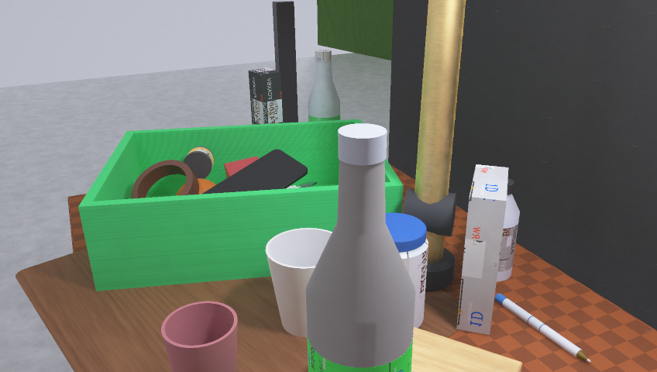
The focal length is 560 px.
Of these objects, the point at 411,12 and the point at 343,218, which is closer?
the point at 343,218

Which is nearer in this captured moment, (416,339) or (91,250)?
(416,339)

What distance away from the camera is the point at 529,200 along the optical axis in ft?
2.92

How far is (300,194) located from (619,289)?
1.494 ft

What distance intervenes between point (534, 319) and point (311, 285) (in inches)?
14.48

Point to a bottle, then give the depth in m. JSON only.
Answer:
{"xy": [200, 161], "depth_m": 0.862}

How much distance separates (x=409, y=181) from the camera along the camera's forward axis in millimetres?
1036

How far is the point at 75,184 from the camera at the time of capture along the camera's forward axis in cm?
264.0

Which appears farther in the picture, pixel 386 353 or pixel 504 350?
pixel 504 350

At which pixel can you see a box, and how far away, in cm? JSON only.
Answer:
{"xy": [482, 248], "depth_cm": 58.9}

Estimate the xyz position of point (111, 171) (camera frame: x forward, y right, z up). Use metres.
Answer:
(0.781, -0.303, 0.020)

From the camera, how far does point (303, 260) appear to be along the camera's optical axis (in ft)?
2.19

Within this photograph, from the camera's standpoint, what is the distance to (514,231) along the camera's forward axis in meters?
0.71

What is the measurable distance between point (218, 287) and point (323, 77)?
45.3 cm

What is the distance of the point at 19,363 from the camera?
1503 millimetres

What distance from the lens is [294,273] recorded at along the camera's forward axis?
1.911ft

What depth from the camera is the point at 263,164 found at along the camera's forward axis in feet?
2.77

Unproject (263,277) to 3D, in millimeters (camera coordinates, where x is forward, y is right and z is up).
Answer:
(742, -86, -122)

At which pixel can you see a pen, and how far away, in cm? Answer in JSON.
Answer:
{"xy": [541, 328], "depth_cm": 62.6}

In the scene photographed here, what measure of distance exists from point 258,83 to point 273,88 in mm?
28
